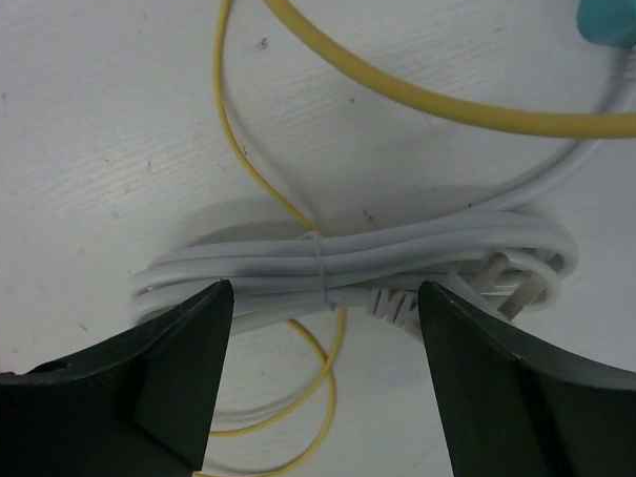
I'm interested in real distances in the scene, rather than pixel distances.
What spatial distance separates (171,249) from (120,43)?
88mm

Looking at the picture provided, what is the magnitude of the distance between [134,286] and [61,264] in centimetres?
5.7

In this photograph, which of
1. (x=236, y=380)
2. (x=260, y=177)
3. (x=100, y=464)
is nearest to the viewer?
(x=100, y=464)

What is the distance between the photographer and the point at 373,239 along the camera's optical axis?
15.7 centimetres

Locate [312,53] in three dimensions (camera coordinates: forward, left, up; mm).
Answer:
(160, 2, 72)

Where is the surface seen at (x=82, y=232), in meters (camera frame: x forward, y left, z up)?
(0.196, 0.111, 0.003)

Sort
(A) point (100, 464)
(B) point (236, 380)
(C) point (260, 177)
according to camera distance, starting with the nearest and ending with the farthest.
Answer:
(A) point (100, 464)
(C) point (260, 177)
(B) point (236, 380)

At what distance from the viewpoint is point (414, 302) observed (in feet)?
0.510

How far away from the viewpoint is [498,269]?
15.1 cm

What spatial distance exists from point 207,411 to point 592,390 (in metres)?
0.102

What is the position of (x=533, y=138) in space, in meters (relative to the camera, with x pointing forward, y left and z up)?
(0.160, -0.085, 0.039)

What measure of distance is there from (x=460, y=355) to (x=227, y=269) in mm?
95

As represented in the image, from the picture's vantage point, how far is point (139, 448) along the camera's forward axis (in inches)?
3.11

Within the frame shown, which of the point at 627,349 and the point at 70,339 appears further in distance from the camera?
the point at 70,339

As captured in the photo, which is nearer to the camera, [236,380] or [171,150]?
[171,150]

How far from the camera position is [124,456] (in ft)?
0.243

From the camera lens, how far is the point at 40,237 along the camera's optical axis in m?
0.200

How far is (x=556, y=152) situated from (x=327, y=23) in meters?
0.103

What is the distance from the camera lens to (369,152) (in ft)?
0.555

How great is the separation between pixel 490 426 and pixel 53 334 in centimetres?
21.8

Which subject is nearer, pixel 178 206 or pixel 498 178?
pixel 498 178

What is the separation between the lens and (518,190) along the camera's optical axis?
0.544ft

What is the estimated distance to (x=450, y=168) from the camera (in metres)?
0.167
